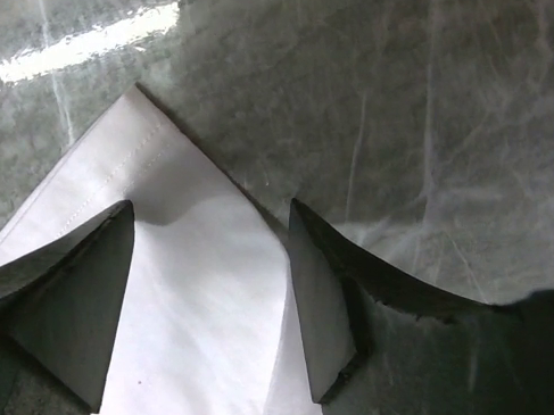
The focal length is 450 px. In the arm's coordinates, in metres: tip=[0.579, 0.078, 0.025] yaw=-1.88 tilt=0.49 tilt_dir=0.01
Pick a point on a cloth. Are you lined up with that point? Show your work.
Cloth: pixel (207, 351)
Spot straight below the gripper: (212, 203)
Offset right in the picture ≈ -0.004 m
Offset up in the picture ≈ -0.070 m
Picture right, in the arm's axes = (cos(yaw), sin(yaw)) = (cos(-1.88), sin(-1.88)) = (-0.304, -0.953)
Picture up, in the arm's axes = (-sin(yaw), cos(yaw)) = (0.953, -0.304)
Move = offset right × picture right + offset up × picture up = -0.004 × (-0.304, -0.953) + (-0.070) × (0.953, -0.304) = (-0.065, 0.025) m
Goal = tip + move = (0.579, 0.078) + (-0.065, 0.025) = (0.514, 0.103) m
Length of the move = √((-0.065)² + 0.025²) = 0.070 m
Lined up (within 0.02 m)? 0.070 ≥ 0.02, so no
